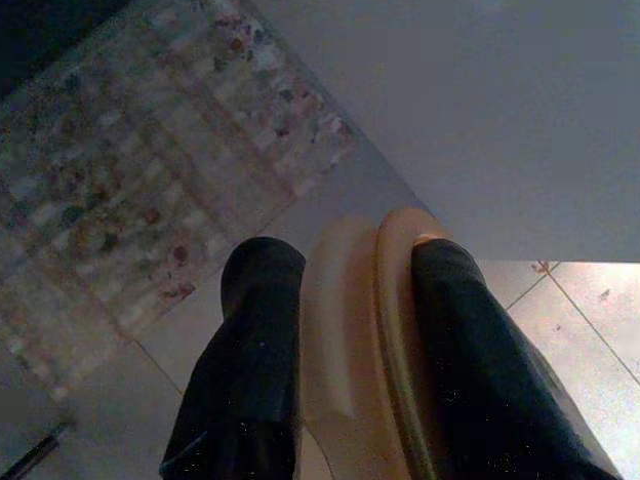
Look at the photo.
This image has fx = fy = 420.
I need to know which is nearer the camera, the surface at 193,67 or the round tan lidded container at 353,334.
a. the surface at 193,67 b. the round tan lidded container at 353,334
b

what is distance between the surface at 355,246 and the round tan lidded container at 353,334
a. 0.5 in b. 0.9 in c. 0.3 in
b

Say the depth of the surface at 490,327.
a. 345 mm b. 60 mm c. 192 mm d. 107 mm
b

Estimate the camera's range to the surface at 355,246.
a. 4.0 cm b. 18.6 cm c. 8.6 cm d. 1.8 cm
c

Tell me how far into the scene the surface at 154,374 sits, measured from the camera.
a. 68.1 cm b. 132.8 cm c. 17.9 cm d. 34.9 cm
a

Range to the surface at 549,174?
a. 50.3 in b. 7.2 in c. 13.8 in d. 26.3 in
c

